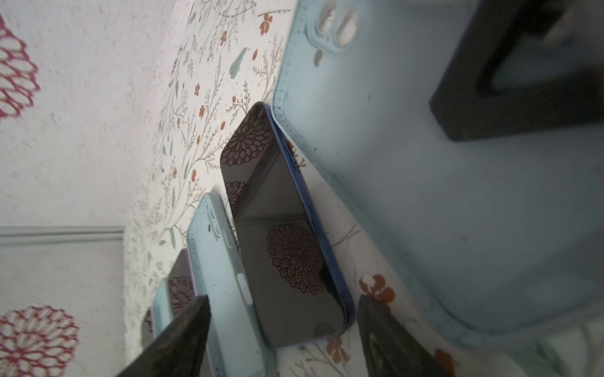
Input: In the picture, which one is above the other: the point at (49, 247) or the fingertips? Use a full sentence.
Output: The point at (49, 247) appears above the fingertips in the picture.
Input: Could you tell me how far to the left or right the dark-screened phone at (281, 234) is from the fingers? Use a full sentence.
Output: The horizontal offset in the image from the tool tip to the dark-screened phone at (281, 234) is 0.4 cm left.
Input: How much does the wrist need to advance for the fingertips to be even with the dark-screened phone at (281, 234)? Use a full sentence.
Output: The fingertips would draw even with the dark-screened phone at (281, 234) after a forward move of 4.2 cm.
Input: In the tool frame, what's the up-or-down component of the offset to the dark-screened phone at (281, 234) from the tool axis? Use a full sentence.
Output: To bring the jaws onto the dark-screened phone at (281, 234) vertically in the wrist view, the gripper should travel 0.4 cm up.
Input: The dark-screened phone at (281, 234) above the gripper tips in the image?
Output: Yes.
